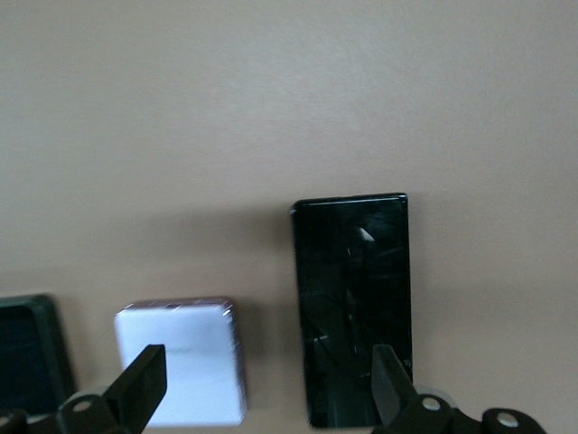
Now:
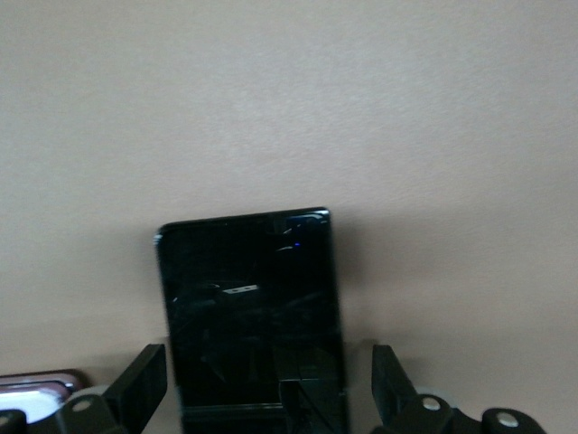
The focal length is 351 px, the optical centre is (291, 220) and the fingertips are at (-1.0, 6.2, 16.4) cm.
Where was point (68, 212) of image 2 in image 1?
[227, 191]
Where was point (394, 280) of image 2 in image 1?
[446, 246]
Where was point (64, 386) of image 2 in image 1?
[227, 305]
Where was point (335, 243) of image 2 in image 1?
[408, 216]
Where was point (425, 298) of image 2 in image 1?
[467, 259]
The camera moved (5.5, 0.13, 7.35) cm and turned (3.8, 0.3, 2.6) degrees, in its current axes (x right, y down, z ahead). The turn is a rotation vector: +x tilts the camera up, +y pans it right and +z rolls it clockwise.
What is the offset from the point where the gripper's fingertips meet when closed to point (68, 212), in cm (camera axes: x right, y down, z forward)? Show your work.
In image 1: (227, 191)
Lens distortion: small
Corrected for the turn = (227, 191) rotated by (-3.8, -0.3, -2.6) degrees = (225, 217)
Disparity in x = 225 - 68 = 157 px
Pixels from centre = 225 - 291 = -66 px
Depth = (focal length * move right - pixels from centre * move ahead) / disparity = (351 * 5.5 - (-66) * 7.35) / 157 = (1930.5 - (-485.1)) / 157 = 2415.6 / 157 = 15.4 cm
Right of the camera = (x - centre x) * depth / focal length = (68 - 291) * 15.4 / 351 = -9.8 cm
Down from the camera = (y - centre y) * depth / focal length = (212 - 220) * 15.4 / 351 = -0.4 cm
From the fingertips = (right, down, depth) - fingertips = (-9.8, -0.4, 15.4) - (-1.0, 6.2, 16.4) = (-8.8, -6.6, -1.0) cm
Would the fingertips close on that exact spot? no
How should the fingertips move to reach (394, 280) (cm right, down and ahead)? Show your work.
In image 1: (446, 246)
Lens distortion: small
Corrected for the turn = (446, 246) rotated by (-3.8, -0.3, -2.6) degrees = (446, 262)
Disparity in x = 446 - 394 = 52 px
Pixels from centre = 446 - 291 = 155 px
Depth = (focal length * move right - pixels from centre * move ahead) / disparity = (351 * 5.5 - 155 * 7.35) / 52 = (1930.5 - 1139.25) / 52 = 791.25 / 52 = 15.2 cm
Right of the camera = (x - centre x) * depth / focal length = (394 - 291) * 15.2 / 351 = 4.5 cm
Down from the camera = (y - centre y) * depth / focal length = (280 - 220) * 15.2 / 351 = 2.6 cm
From the fingertips = (right, down, depth) - fingertips = (4.5, 2.6, 15.2) - (-1.0, 6.2, 16.4) = (5.5, -3.6, -1.2) cm
Would the fingertips close on that exact spot? no
